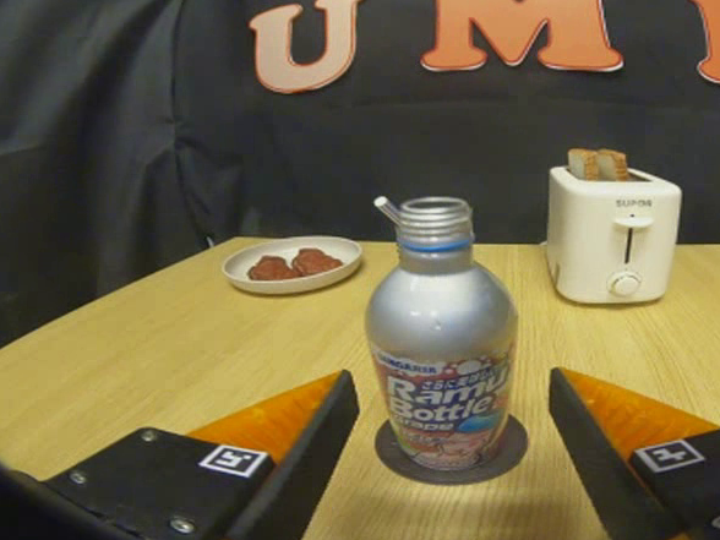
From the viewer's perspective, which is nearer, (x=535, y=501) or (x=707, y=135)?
(x=535, y=501)

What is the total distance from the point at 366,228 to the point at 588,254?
0.585 metres

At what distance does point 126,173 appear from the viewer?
3.069 ft

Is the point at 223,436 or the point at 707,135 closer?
the point at 223,436

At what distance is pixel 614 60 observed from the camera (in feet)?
1.716

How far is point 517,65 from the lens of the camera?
0.620m

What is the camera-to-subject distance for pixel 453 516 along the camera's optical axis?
188mm

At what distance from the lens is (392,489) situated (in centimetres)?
22.0

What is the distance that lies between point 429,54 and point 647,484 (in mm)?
842

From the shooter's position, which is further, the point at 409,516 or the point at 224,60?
the point at 224,60

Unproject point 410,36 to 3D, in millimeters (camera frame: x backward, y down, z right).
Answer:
(-689, -549, 81)

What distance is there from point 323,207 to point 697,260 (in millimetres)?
792

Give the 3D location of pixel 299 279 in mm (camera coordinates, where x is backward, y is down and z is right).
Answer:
(-536, 16, -82)

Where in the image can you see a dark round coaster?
(502, 454)

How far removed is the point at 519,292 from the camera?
462 mm

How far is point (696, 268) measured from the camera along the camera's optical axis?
16.71 inches

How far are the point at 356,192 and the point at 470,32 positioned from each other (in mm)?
471

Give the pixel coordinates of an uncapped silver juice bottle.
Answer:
(441,336)

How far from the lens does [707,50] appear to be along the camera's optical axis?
0.414 m
